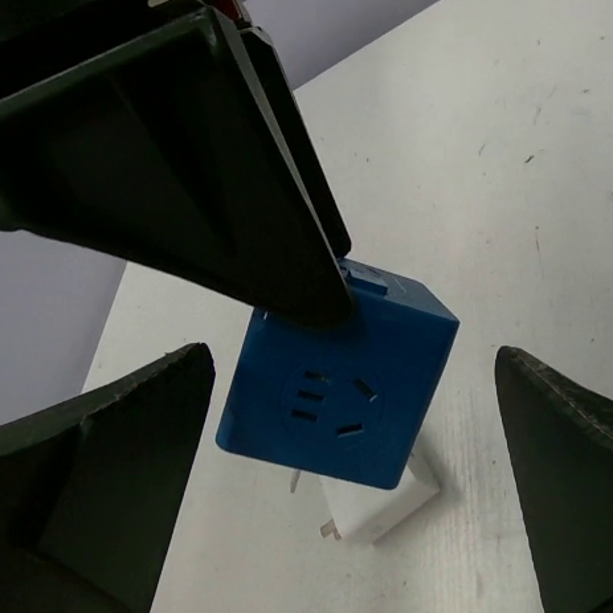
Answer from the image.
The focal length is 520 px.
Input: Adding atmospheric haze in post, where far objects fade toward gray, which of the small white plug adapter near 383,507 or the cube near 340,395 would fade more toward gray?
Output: the small white plug adapter
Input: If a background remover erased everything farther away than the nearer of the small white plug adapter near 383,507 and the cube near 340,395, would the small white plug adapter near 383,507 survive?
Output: no
